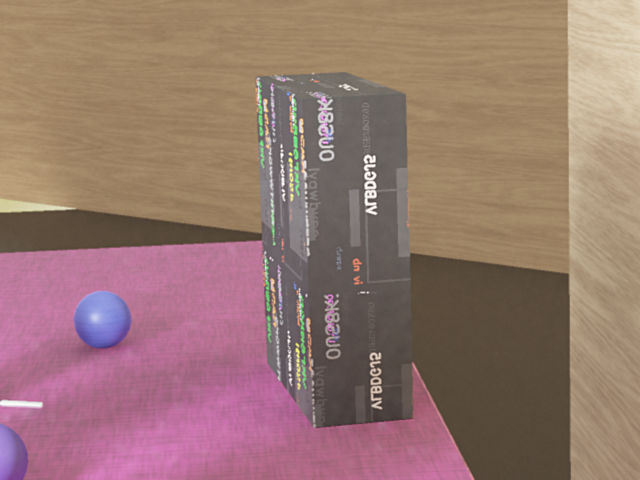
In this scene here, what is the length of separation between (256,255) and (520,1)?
2.837 m

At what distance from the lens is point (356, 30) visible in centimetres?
456.4

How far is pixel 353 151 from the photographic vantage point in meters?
0.951

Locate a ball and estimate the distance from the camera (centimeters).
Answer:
(102, 319), 115.5 centimeters

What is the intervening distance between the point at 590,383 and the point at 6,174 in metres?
4.347

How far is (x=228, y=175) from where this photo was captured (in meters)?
4.974

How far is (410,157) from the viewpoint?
4512 millimetres

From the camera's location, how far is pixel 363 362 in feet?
3.197

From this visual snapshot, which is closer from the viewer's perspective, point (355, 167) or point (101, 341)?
point (355, 167)

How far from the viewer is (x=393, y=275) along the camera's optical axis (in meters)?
0.969

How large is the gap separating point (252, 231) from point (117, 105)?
0.652 meters

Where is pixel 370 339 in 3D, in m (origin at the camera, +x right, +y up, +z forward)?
(0.029, -0.057, 0.973)

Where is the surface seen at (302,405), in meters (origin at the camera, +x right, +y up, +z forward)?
(-0.010, -0.098, 1.005)

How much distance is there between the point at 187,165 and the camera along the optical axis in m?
5.082

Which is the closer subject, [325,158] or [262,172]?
[325,158]

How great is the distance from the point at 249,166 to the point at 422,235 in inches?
25.37

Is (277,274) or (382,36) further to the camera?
(382,36)

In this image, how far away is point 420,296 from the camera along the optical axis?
4.038 m
